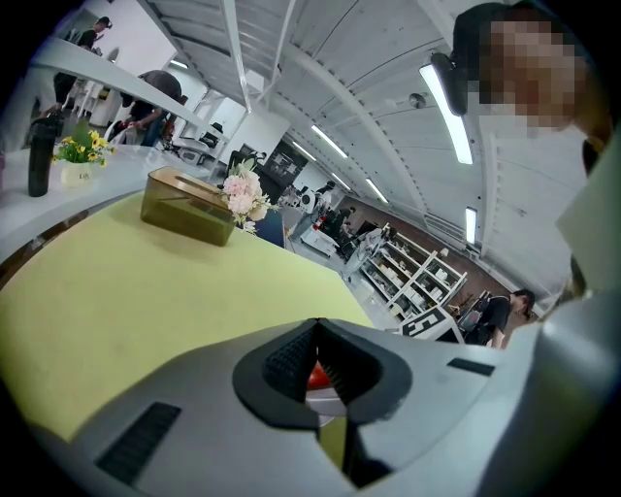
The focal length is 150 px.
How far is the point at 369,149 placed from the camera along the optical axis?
3104mm

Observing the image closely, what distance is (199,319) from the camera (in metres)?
0.162

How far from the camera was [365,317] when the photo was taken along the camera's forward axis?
498 millimetres

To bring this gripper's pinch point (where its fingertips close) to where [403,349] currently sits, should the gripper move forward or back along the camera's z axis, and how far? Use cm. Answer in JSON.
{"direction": "back", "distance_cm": 5.4}

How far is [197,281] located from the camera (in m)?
0.210

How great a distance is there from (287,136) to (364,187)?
3244 millimetres

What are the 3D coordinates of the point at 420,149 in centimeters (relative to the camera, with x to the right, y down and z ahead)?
(193.3, -172.4, 196.6)

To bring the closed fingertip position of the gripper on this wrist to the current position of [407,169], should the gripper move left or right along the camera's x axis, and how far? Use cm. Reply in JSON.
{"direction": "right", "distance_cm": 214.2}

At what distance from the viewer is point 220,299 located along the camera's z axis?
21.4 cm

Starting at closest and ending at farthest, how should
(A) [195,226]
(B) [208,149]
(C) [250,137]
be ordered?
(A) [195,226] < (B) [208,149] < (C) [250,137]

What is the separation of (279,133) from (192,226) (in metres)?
5.598

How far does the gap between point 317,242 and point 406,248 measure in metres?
2.812

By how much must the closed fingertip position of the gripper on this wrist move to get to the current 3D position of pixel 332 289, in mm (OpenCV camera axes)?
(68, 107, 418)

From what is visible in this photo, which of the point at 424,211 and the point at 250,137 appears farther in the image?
the point at 250,137

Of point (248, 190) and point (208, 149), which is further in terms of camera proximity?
point (208, 149)

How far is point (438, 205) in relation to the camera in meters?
2.930

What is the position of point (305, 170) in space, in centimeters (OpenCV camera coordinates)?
(-23.5, -265.0, 473.7)

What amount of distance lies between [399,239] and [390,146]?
2.941 meters

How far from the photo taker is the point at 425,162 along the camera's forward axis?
7.019 feet

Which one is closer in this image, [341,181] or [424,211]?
[424,211]

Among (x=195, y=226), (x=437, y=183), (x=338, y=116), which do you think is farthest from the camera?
(x=338, y=116)

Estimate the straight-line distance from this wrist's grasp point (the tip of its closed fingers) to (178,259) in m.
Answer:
0.272

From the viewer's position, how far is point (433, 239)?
3641 mm

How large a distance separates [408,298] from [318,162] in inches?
198.36

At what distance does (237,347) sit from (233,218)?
11.61 inches

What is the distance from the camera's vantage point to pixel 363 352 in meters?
0.062

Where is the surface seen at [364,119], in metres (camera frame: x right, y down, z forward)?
(0.930, -2.257, 2.037)
